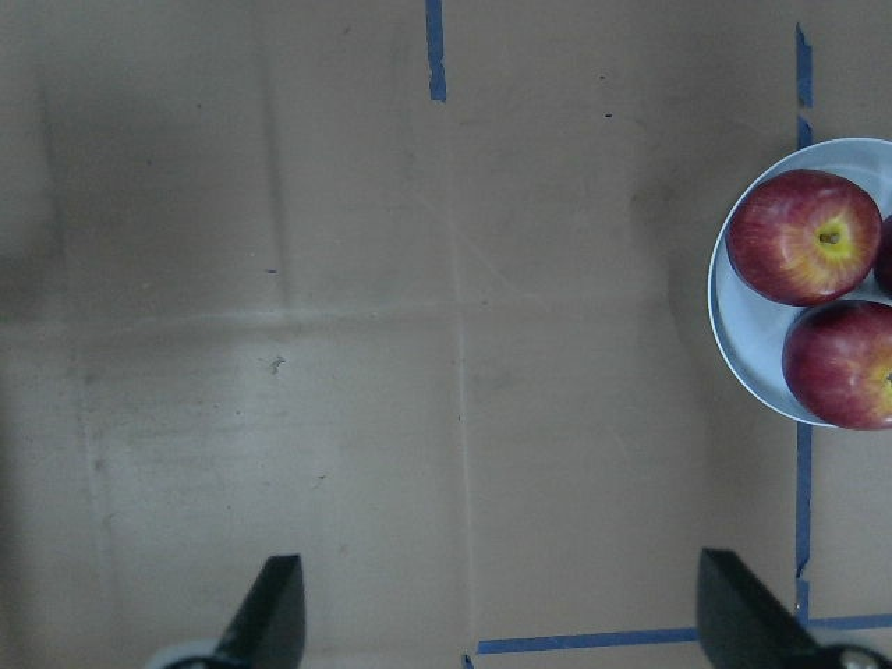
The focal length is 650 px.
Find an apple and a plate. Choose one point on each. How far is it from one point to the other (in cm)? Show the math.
Apple: pixel (803, 233), depth: about 35.4 cm
Plate: pixel (750, 324), depth: about 42.2 cm
Offset across the image: about 4.8 cm
Depth offset = 42.2 - 35.4 = 6.8 cm
Total distance = sqrt(offset across the image^2 + depth offset^2) = sqrt(4.8^2 + 6.8^2) = 8.3 cm
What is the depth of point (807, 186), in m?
0.359
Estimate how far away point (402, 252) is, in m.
0.420
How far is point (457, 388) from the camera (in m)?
0.431
